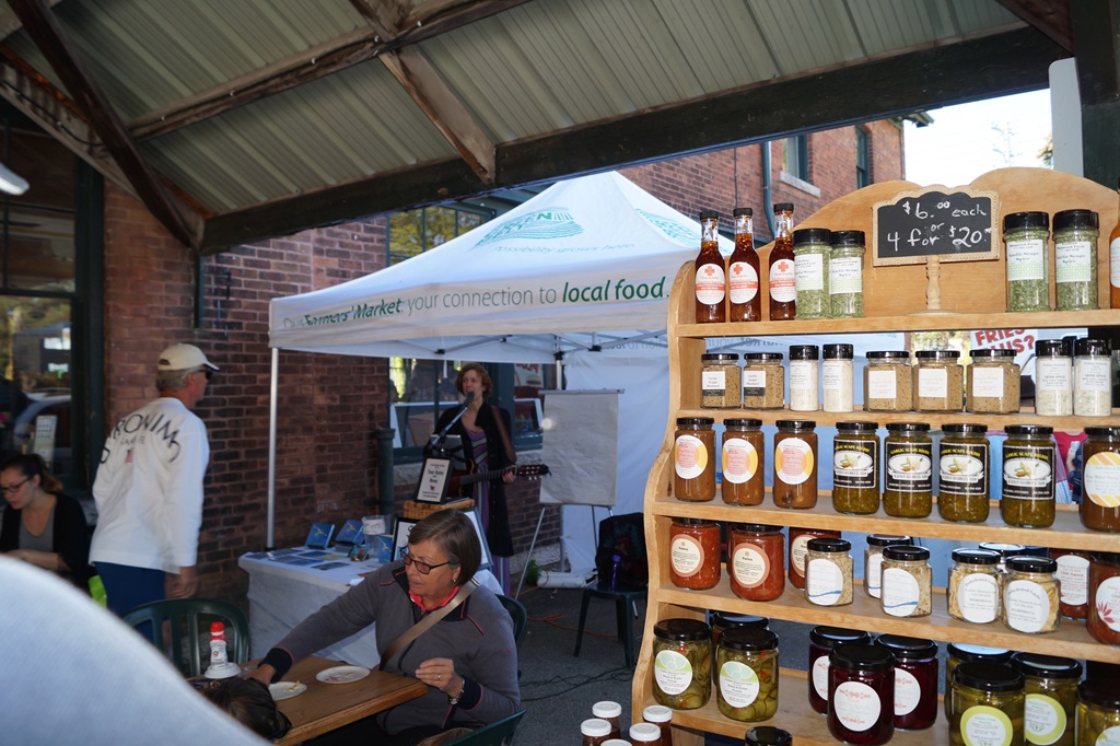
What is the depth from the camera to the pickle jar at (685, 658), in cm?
122.3
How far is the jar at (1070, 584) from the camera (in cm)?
111.1
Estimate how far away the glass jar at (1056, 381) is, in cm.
110.2
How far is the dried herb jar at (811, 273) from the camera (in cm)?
122.7
